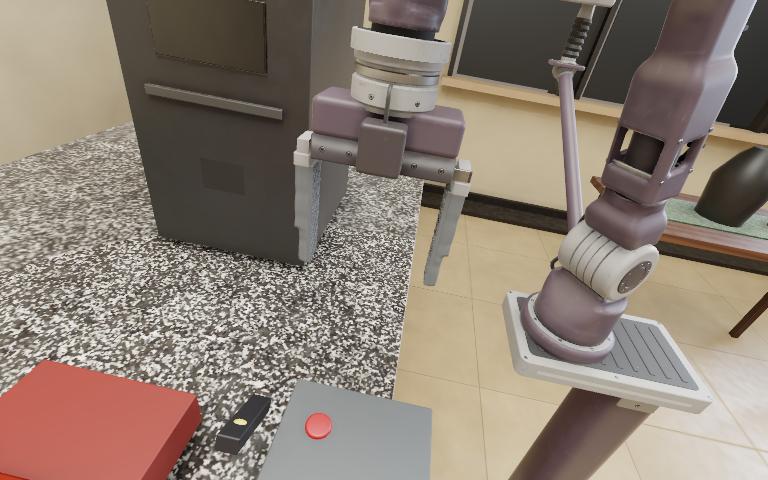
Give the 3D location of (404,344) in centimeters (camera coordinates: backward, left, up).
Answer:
(-175.7, -9.9, -50.5)

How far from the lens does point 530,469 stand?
734mm

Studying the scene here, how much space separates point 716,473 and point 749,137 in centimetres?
227.3

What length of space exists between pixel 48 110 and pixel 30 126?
99 mm

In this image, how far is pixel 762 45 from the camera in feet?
7.697

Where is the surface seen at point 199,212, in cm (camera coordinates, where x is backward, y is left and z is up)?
(-68.0, 34.5, 5.1)

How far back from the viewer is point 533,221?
301.5cm

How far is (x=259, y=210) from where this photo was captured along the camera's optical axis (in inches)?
25.91

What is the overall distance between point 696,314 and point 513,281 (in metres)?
1.185

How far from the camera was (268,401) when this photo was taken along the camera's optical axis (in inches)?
15.49

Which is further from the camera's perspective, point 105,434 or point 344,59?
point 344,59

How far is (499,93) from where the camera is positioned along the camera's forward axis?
2.578m

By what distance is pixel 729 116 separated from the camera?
101.54 inches

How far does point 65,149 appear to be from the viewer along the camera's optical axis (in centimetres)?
99.9

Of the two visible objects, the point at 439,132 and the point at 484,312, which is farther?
the point at 484,312

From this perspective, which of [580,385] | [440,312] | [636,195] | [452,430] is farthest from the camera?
[440,312]

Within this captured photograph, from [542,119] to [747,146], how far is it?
4.867ft

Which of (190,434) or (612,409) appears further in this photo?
(612,409)

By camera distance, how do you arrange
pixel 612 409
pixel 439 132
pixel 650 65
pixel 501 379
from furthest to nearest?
pixel 501 379 → pixel 612 409 → pixel 650 65 → pixel 439 132

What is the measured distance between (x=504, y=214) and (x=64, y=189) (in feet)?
9.238

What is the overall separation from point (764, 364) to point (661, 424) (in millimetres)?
999

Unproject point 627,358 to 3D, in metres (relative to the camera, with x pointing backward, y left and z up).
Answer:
(-0.518, -0.347, -0.169)

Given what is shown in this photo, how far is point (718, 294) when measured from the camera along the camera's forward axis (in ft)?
8.396
